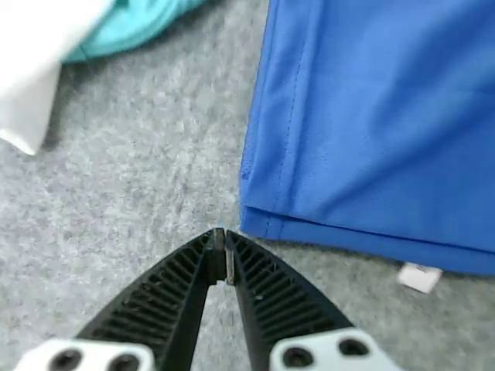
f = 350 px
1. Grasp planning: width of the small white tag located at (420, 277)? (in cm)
1.0
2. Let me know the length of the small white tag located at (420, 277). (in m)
0.016
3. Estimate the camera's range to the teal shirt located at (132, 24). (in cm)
13.5
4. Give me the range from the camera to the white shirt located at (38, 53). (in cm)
12.7
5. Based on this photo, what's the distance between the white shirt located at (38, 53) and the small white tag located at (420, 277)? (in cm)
17.0
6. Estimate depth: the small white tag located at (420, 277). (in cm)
14.4
